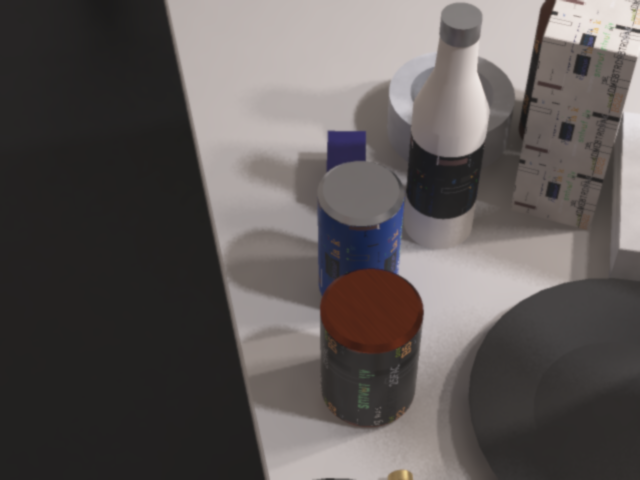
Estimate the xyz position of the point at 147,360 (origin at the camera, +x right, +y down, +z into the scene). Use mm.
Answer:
(-249, 174, 1620)

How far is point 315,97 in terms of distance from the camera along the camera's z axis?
3.569ft

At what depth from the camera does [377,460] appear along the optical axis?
0.840 meters

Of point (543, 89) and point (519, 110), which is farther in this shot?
point (519, 110)

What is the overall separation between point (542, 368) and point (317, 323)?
18.4 centimetres

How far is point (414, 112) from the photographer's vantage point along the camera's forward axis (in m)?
0.875

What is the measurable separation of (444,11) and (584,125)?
0.533 feet

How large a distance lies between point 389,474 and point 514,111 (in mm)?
413

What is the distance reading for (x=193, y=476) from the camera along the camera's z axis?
1503mm

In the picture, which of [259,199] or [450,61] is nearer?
[450,61]

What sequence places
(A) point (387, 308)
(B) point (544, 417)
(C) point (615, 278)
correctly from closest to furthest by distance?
(A) point (387, 308) < (B) point (544, 417) < (C) point (615, 278)

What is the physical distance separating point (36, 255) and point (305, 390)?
0.970 meters

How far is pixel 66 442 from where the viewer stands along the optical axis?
1537 millimetres

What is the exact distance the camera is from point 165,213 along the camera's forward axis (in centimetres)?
179.7

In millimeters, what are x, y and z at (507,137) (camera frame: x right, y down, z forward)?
(173, -94, 1034)

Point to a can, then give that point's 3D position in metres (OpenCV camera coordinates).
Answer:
(358, 220), at (0.028, -0.014, 0.830)

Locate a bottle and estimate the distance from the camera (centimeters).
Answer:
(448,136), 86.1 centimeters

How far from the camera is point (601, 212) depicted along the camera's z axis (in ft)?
3.257

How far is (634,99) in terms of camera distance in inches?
42.64
